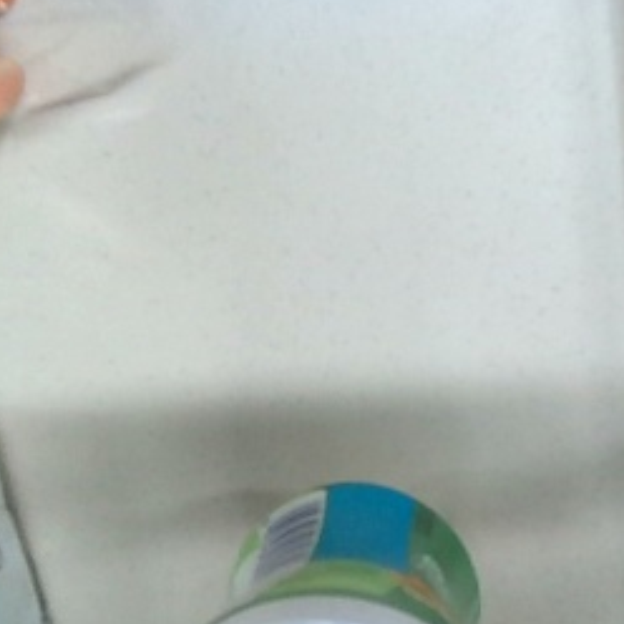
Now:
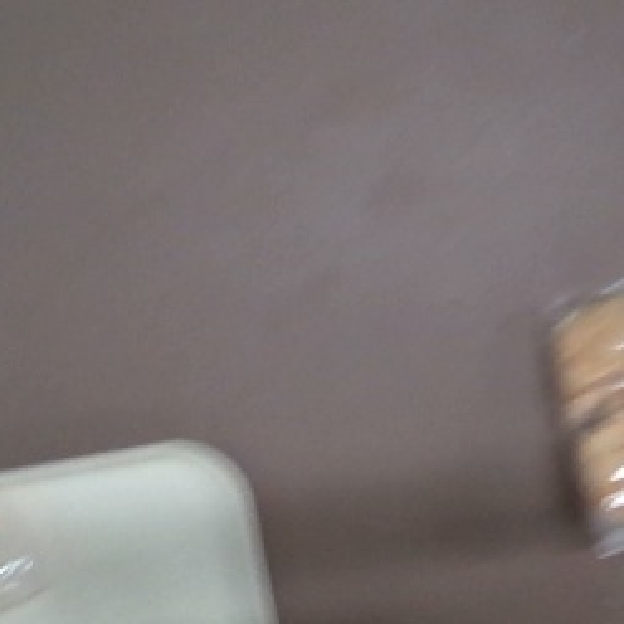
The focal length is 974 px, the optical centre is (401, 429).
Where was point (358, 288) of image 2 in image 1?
out of view
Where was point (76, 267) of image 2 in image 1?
out of view
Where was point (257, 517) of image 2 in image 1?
out of view
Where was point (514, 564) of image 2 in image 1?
out of view
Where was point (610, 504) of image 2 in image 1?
out of view
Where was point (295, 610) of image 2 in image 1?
out of view
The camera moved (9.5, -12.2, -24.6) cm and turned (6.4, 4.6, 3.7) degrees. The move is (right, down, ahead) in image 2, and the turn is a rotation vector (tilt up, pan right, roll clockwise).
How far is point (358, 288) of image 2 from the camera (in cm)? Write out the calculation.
In image 1: out of view, so can't triangulate
Depth ~ 44.1 cm
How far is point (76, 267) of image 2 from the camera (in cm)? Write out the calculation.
In image 1: out of view, so can't triangulate
Depth ~ 43.5 cm
